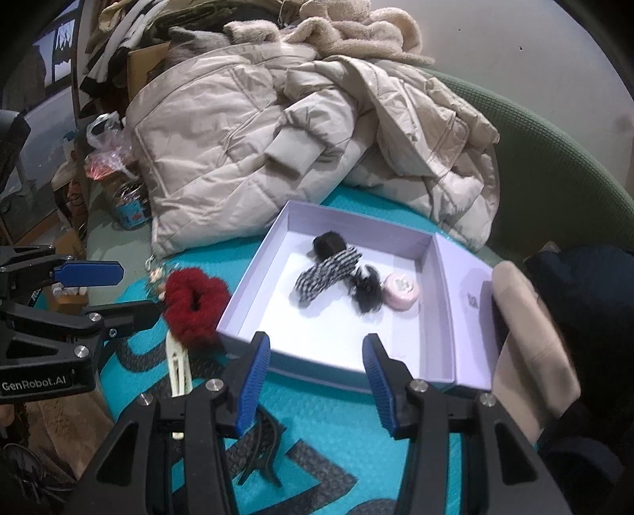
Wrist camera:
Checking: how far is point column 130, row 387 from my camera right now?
The photo places point column 130, row 387 at a depth of 19.1 cm.
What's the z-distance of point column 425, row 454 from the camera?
The camera's distance to point column 425, row 454 comes out to 4.6 cm.
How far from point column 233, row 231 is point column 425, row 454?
A string stretched from point column 425, row 454 to point column 233, row 231 would measure 33.8 cm.
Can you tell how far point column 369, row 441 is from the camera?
From where the picture was taken, point column 369, row 441 is about 19.3 cm away.
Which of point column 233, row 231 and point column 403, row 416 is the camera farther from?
Comparing point column 233, row 231 with point column 403, row 416, the object at greater depth is point column 233, row 231.
